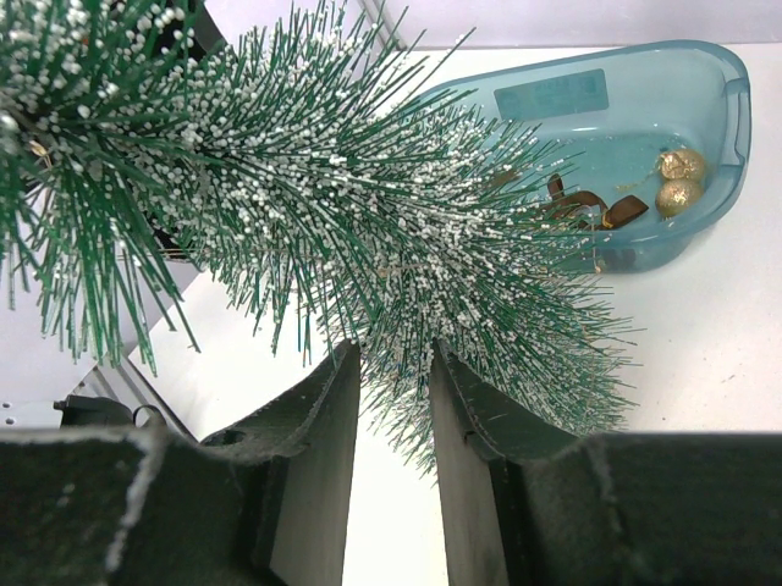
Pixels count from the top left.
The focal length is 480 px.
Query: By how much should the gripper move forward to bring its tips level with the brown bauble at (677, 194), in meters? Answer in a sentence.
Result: Looking down the gripper's axis, the fingertips are behind the brown bauble at (677, 194) by 0.257 meters.
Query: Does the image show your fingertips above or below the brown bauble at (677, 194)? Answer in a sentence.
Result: The fingertips appear below the brown bauble at (677, 194) in the image.
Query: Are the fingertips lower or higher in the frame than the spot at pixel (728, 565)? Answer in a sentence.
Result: The fingertips are higher in the frame.
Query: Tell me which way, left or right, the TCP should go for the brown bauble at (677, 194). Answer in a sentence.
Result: With respect to the fingers, the brown bauble at (677, 194) is located on the right.
